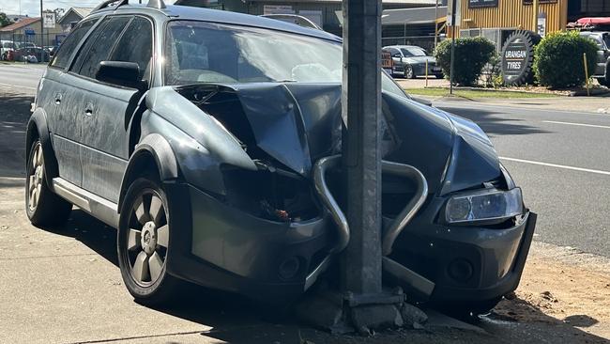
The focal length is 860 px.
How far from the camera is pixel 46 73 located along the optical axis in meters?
7.17

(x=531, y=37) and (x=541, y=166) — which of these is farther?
(x=531, y=37)

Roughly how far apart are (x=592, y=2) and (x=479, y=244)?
48209 millimetres

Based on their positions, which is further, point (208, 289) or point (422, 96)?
point (422, 96)

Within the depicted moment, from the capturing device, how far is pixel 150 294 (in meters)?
4.68

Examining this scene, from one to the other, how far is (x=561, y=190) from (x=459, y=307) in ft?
17.6

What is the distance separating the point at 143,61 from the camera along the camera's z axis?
5633 millimetres

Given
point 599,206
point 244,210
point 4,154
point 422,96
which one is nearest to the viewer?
point 244,210

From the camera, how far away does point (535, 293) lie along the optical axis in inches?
227

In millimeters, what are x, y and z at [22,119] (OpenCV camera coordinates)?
(-5294, -975, 16109)

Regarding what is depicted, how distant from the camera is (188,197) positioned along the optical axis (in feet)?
14.3

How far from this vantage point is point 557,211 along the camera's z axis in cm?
873

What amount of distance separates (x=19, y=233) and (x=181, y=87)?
7.65 ft

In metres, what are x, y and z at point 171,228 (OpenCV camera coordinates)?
(-0.68, 0.29, 4.39)

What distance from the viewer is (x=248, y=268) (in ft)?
13.9

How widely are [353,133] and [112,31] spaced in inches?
106

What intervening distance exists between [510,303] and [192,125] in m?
2.40

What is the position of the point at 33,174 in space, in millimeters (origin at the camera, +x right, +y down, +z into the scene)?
(-2176, 19, 6895)

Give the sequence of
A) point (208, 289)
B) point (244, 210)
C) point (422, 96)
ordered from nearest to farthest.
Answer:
point (244, 210) → point (208, 289) → point (422, 96)

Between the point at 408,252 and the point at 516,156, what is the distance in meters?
8.44

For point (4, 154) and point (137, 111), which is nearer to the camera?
point (137, 111)

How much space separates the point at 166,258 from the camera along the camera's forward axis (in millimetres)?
4445

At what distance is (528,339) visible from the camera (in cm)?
472
